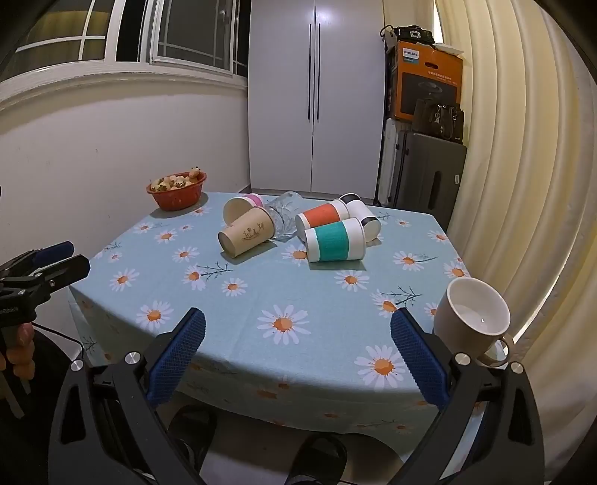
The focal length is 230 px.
Write the position of the beige mug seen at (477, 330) relative to the camera as x, y, z, in millimeters, using the axes x right, y down, z forward.
(188, 85, 170)
